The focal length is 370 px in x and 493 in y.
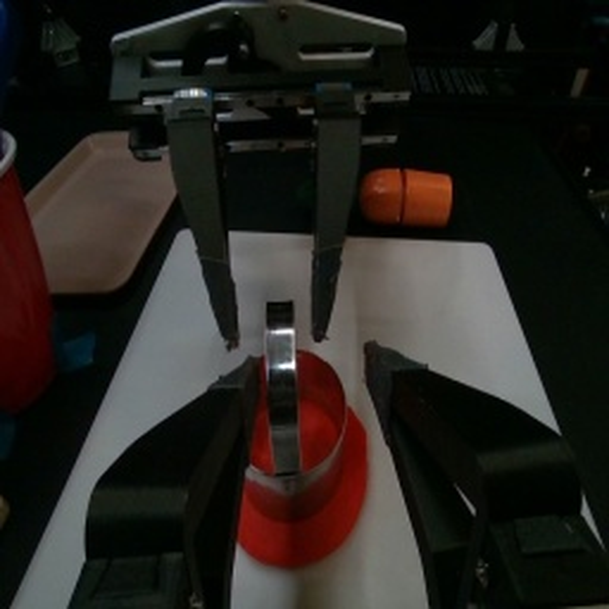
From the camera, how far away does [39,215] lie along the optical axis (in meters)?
0.33

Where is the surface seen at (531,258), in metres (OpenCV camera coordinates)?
(0.172, -0.029, 0.281)

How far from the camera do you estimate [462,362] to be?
0.22 meters

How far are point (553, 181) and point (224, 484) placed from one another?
372 millimetres

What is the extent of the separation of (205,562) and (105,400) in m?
0.14

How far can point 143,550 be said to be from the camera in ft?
0.23

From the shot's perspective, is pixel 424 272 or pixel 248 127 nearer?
pixel 248 127

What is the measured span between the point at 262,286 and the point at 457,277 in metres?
0.14

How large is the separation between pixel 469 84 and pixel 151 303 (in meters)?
0.46

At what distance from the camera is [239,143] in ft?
0.57

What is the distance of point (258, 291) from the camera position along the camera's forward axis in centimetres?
26.3

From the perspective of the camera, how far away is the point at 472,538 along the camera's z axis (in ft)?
0.26

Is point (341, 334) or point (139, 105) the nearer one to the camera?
point (139, 105)

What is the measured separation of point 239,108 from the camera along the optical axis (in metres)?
0.16

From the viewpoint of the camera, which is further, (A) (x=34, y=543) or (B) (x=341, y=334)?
(B) (x=341, y=334)

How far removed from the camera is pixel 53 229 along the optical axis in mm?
315

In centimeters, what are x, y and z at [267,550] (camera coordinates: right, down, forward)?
(-1.7, 7.8, 15.9)

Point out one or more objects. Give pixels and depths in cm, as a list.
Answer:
- orange toy food (403,196): 29.0 cm
